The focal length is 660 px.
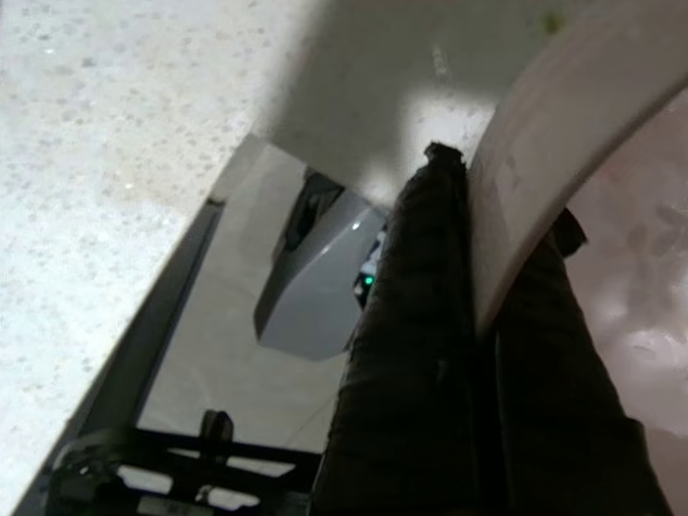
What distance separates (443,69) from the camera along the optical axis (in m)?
0.237

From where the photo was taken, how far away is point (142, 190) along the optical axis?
10.86 inches

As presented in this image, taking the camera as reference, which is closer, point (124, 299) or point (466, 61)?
point (466, 61)

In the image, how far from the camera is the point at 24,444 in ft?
1.301

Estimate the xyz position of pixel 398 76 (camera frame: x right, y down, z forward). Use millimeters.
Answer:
(21, -66, 239)

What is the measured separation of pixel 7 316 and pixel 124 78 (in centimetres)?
14.5

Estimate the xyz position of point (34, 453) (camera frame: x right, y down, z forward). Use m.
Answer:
(-0.177, 0.112, 0.402)

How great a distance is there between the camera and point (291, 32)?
229 mm

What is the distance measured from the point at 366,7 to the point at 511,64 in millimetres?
56

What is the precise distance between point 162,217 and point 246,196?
0.122 ft

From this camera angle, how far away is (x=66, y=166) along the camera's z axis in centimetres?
26.8

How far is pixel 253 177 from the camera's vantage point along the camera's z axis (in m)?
0.272

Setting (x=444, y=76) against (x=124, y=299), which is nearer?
(x=444, y=76)

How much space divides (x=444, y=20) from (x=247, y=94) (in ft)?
0.250

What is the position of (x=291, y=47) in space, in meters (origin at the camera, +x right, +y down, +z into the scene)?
(-0.017, -0.074, 0.233)

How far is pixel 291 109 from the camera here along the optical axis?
25.0cm

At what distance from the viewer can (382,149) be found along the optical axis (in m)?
0.260

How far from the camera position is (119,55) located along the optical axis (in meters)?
0.237

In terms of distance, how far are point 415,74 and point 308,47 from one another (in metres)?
0.040

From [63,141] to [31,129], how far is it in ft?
0.039
